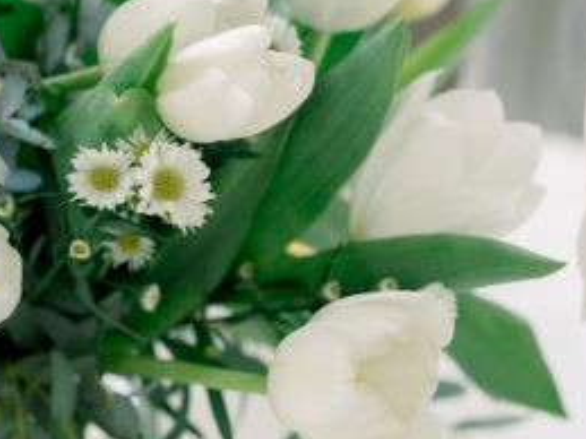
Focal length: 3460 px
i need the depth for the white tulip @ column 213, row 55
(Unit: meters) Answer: 0.913 m
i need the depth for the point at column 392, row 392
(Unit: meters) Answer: 0.932 m
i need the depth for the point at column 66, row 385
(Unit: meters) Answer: 0.981 m
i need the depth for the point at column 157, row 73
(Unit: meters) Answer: 0.932 m
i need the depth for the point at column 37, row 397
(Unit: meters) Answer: 1.019 m
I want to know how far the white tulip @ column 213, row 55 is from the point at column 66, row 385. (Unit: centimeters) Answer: 12.0 cm
